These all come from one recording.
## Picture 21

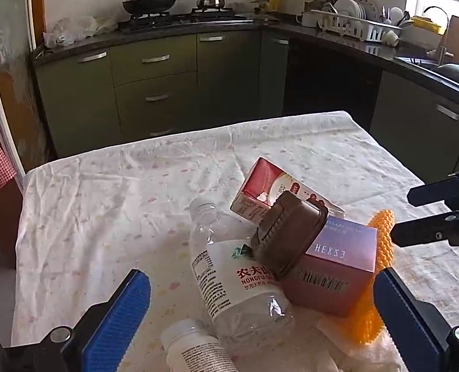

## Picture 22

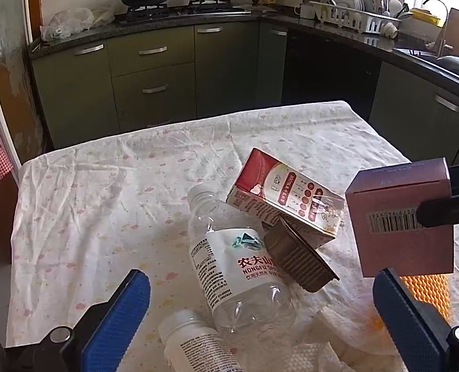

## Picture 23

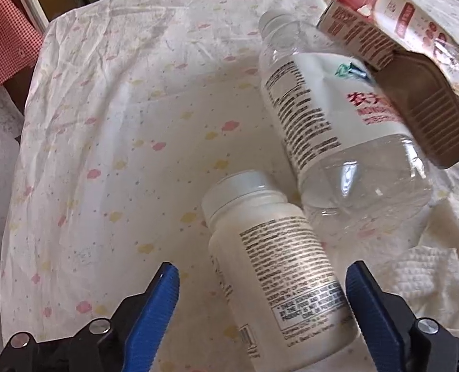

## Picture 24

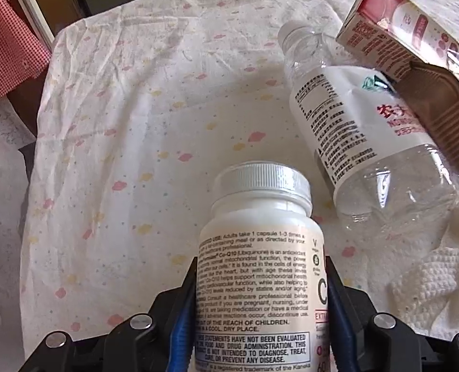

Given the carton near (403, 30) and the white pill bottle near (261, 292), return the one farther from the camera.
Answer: The carton.
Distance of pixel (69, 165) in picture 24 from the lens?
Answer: 8 inches.
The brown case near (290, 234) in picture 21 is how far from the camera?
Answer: 8 inches.
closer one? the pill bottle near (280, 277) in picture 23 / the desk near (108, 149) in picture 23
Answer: The pill bottle.
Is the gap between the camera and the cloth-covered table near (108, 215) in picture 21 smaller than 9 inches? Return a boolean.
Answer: False
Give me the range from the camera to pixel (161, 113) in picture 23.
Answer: 8 inches.
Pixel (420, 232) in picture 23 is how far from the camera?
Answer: 6 inches.
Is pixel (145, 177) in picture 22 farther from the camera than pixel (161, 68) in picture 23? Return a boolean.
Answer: True
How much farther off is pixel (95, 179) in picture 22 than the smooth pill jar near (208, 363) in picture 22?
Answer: 9 inches.
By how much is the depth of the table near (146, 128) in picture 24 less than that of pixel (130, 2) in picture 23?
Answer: 3 inches.
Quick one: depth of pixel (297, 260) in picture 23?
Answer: 4 inches.
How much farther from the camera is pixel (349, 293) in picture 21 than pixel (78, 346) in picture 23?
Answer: 6 inches.
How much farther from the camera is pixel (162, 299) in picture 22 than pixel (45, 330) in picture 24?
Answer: 4 inches.
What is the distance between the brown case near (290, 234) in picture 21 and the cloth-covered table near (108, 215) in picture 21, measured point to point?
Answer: 10 inches.
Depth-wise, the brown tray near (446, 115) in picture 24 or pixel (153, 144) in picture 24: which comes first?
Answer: The brown tray near (446, 115) in picture 24.
